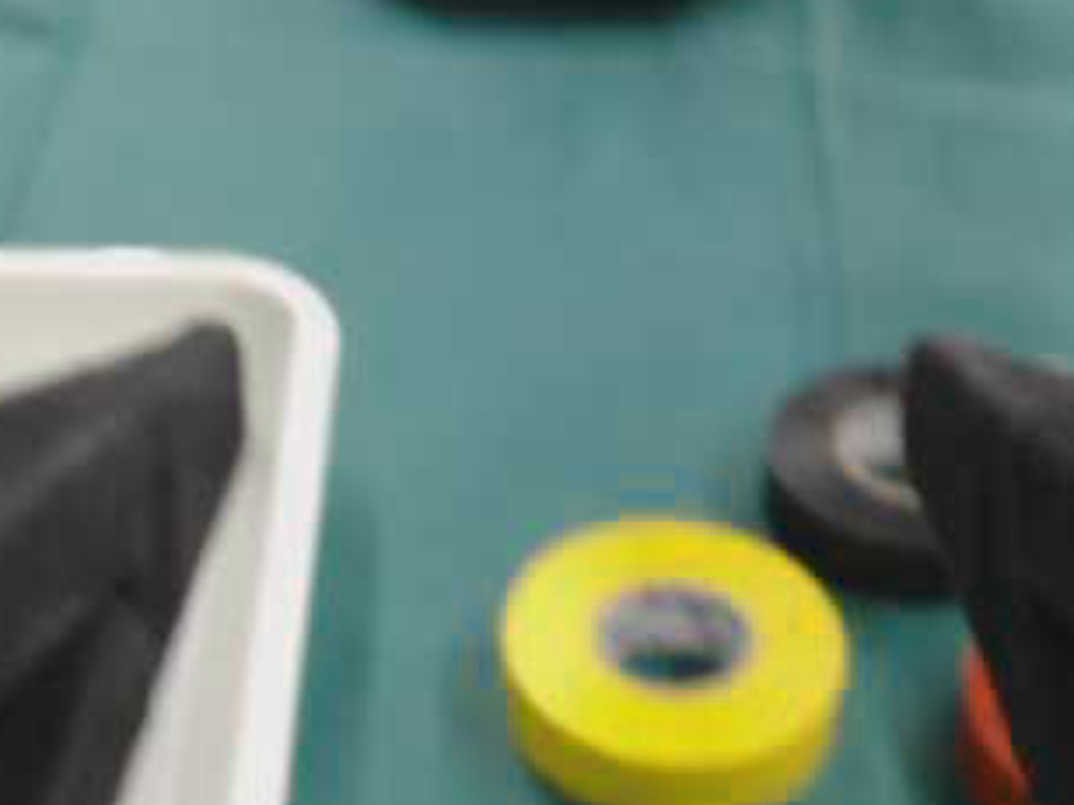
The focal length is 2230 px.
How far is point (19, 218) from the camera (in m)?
0.644
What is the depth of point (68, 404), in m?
0.138
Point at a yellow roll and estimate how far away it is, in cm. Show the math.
Pixel: (676, 663)
Edge pixels: (505, 673), (848, 673)
Apparent span = 848 - 505 = 343 px
Real span ~ 7.3 cm
Depth = focal length * real span / apparent span = 2230 * 7.3 / 343 = 47.5 cm
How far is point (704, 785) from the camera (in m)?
0.458
